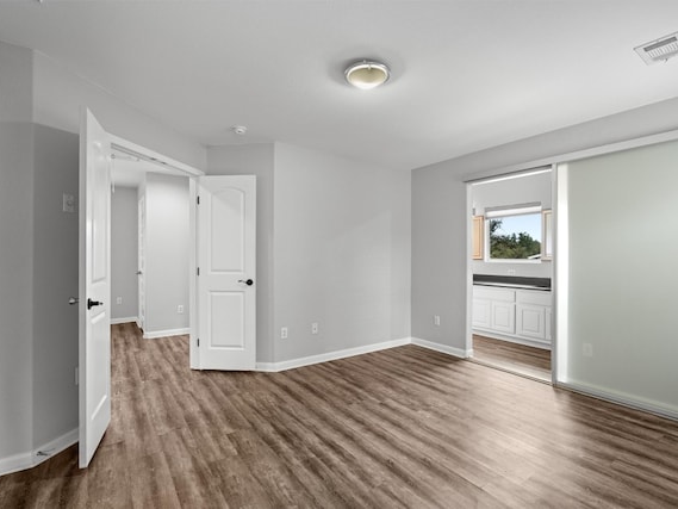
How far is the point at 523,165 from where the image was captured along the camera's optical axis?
12.1ft

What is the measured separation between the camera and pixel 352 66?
228cm

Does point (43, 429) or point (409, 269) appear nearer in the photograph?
point (43, 429)

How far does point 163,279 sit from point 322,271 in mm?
2897

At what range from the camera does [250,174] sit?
395 centimetres

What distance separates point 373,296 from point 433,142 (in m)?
2.14

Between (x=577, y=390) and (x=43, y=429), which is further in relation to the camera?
(x=577, y=390)

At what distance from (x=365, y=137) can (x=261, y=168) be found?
4.04 ft

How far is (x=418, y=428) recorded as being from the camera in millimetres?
2586

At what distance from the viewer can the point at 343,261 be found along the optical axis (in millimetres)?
4480

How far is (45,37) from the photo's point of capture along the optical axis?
80.7 inches

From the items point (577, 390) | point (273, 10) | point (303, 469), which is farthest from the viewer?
point (577, 390)

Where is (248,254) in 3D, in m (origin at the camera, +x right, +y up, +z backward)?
(-1.02, 0.00, -3.88)

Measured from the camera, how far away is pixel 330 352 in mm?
4318

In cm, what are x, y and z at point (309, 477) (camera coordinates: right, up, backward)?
(-17, -132, -203)

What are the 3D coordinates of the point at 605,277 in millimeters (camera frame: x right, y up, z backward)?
(2499, -212, -3156)

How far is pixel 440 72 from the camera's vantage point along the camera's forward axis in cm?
237

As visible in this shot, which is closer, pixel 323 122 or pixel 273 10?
pixel 273 10

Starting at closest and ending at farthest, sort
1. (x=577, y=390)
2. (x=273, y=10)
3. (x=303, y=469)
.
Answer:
(x=273, y=10), (x=303, y=469), (x=577, y=390)

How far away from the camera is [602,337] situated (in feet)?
10.5

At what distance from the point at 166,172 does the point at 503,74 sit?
503 cm

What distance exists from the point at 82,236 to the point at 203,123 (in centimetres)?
172

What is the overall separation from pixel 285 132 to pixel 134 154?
1.43 m
